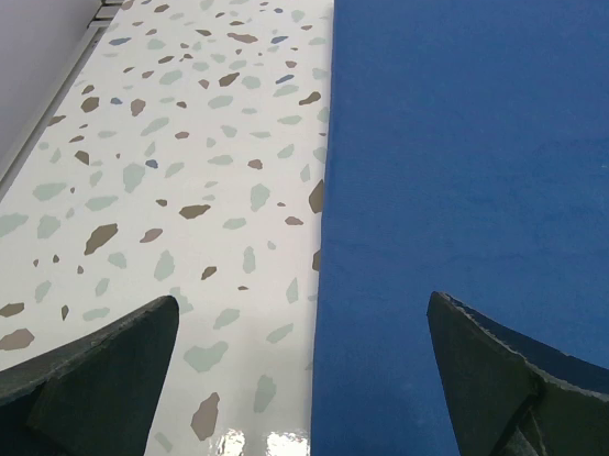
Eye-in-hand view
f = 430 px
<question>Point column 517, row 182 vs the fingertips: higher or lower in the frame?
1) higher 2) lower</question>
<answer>1</answer>
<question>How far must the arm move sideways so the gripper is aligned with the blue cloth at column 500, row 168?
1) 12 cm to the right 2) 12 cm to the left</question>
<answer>1</answer>
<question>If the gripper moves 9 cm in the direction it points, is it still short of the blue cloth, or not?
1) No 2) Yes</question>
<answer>2</answer>
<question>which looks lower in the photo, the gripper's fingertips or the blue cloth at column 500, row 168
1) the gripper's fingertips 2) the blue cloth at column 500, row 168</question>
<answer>1</answer>
